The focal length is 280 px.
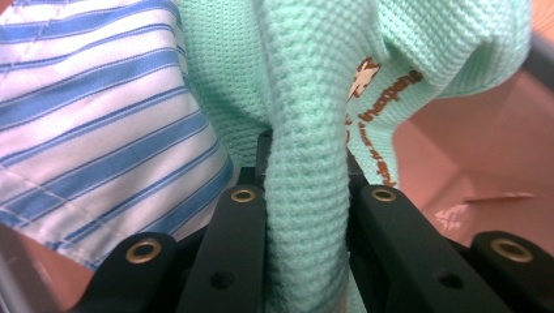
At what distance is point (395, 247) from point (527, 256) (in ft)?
0.093

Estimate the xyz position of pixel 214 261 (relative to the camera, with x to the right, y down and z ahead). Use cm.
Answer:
(-1.2, 2.0, 5.5)

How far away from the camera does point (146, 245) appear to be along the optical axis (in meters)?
0.065

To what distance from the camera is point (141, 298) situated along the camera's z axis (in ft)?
0.164

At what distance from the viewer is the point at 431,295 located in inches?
1.86

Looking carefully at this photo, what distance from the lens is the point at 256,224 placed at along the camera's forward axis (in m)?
0.066

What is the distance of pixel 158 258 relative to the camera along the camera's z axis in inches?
2.33

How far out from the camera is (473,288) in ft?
0.158

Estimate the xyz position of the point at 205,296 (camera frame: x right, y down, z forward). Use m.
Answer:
(-0.012, 0.024, 0.048)

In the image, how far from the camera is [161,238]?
0.065 meters

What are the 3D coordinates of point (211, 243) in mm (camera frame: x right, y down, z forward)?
(-14, 18, 60)

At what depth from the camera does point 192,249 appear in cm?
6.9

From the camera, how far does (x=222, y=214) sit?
70 mm
